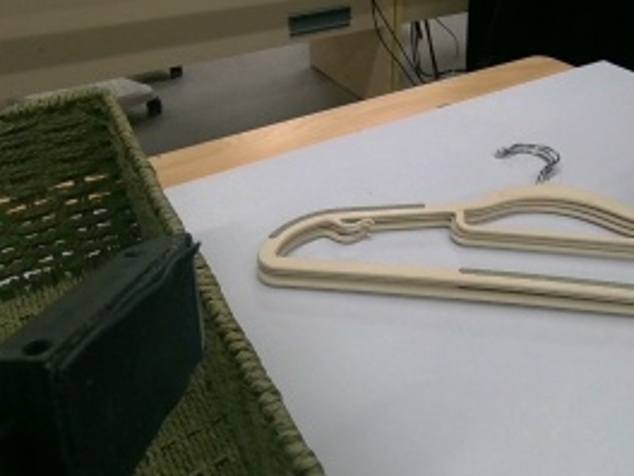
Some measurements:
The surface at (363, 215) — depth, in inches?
About 15.8 inches
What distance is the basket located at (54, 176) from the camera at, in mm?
About 336 millimetres
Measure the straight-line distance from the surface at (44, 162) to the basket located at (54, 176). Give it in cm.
About 1.1 centimetres
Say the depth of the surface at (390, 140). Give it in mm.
About 504 millimetres
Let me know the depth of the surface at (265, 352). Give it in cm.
About 31.3 centimetres
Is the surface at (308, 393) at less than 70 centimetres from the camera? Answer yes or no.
Yes
